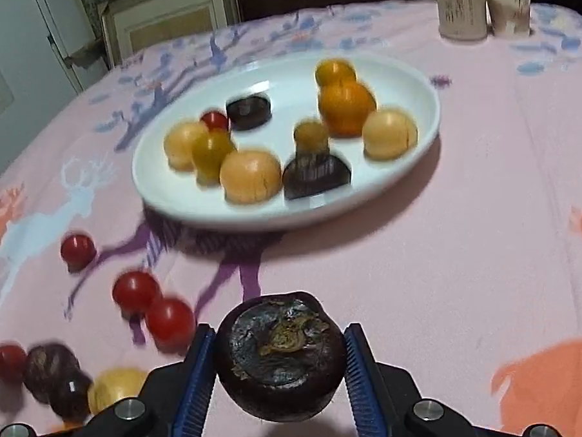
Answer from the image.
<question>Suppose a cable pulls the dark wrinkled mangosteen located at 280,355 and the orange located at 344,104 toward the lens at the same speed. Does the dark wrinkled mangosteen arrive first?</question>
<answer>yes</answer>
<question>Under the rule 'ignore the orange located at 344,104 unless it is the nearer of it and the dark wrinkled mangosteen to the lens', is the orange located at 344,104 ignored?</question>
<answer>yes</answer>
